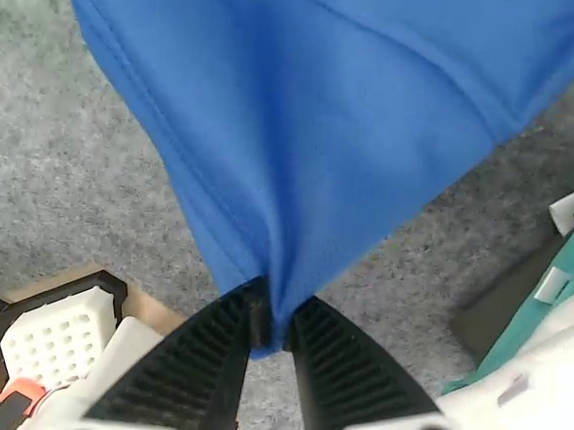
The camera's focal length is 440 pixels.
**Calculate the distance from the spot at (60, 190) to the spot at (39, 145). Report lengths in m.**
Around 0.02 meters

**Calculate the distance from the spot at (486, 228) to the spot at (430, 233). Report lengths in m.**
Around 0.02 meters

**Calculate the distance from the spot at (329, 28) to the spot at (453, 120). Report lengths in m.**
Around 0.05 meters

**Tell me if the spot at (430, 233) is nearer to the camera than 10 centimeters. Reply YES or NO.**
NO

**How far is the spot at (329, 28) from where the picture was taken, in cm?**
Around 14 centimeters

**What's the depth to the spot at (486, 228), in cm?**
Around 18 centimeters

